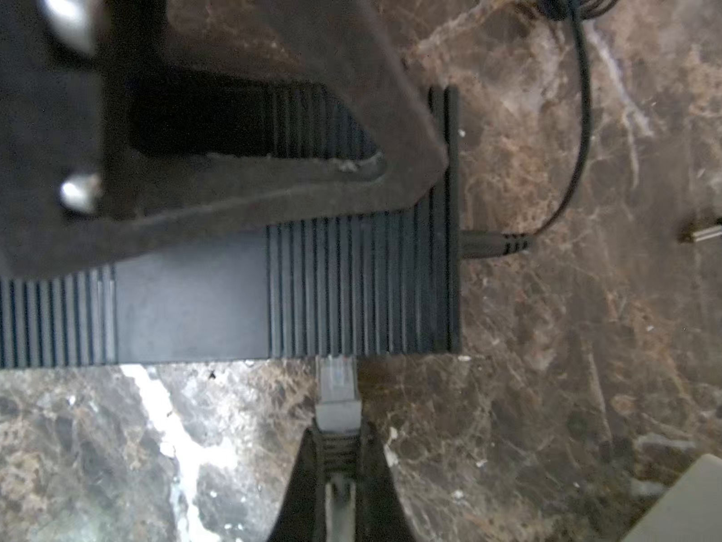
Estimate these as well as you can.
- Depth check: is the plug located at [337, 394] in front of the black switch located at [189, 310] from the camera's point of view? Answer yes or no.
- No
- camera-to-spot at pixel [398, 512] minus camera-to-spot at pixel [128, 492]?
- Roughly -3.7 cm
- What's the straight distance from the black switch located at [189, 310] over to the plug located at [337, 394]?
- Roughly 4.7 cm
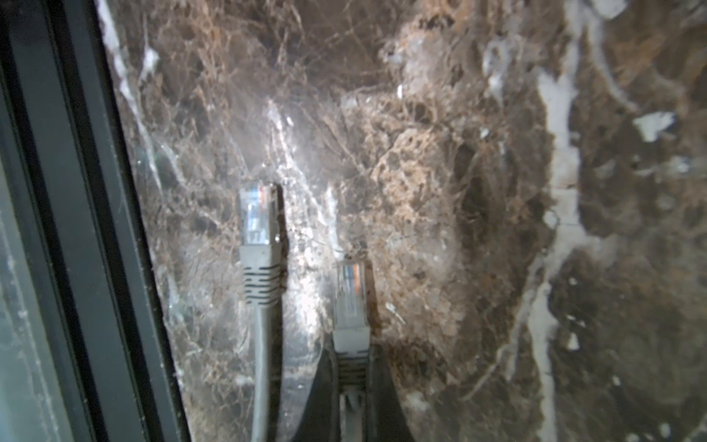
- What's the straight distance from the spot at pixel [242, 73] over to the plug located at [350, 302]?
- Roughly 9.1 cm
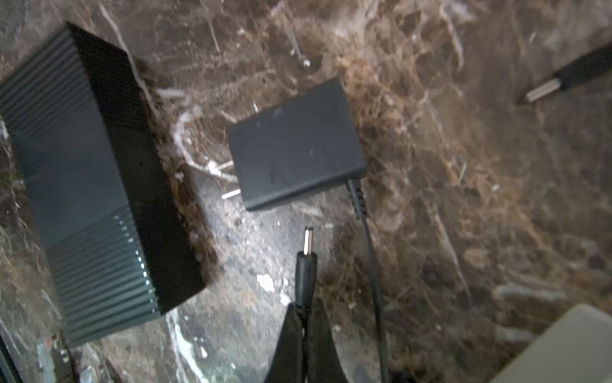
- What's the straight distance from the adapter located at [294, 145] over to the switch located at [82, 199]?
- Roughly 11.3 cm
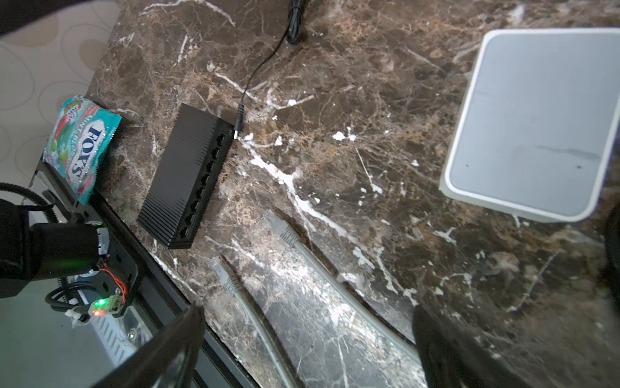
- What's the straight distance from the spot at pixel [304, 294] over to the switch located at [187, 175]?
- Roughly 16.5 cm
